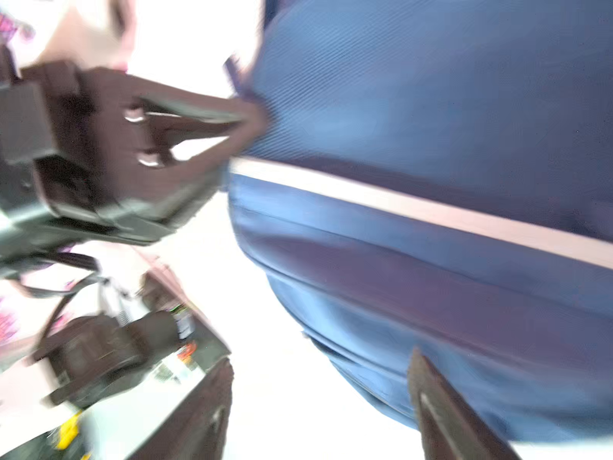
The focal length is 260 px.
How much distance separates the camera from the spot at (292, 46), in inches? About 5.8 in
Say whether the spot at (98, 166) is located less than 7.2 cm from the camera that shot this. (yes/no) No
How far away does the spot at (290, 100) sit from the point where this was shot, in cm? About 15.1 cm
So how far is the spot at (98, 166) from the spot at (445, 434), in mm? About 162 mm
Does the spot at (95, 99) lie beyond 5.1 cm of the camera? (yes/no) Yes
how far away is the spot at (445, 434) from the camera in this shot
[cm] About 7.2 cm
